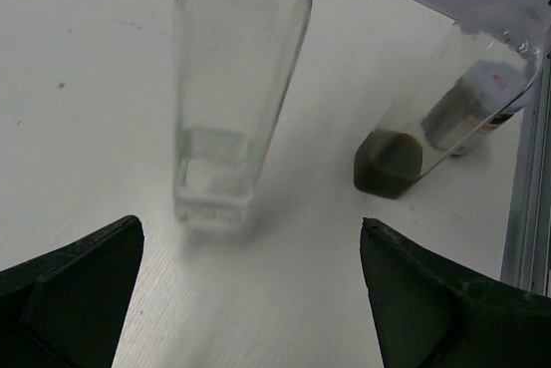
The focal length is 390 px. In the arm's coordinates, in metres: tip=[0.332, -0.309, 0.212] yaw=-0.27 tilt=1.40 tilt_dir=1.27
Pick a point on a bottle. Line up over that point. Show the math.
Bottle: pixel (488, 59)
Where the gripper would land: (211, 318)
Offset right in the image ≈ 0.156 m
Offset up in the image ≈ 0.134 m
Image right, in the arm's axes = (cos(yaw), sin(yaw)) = (cos(-0.27), sin(-0.27)) = (0.964, -0.267)
Image up, in the arm's axes = (-sin(yaw), cos(yaw)) = (0.267, 0.964)
Move = offset right * image right + offset up * image up = 0.156 * (0.964, -0.267) + 0.134 * (0.267, 0.964) = (0.186, 0.088) m
Target = tip + move = (0.332, -0.309) + (0.186, 0.088) = (0.518, -0.221) m
Distance to move = sqrt(0.186^2 + 0.088^2) = 0.206 m
Lined up already (within 0.02 m)? 0.206 >= 0.02, so no
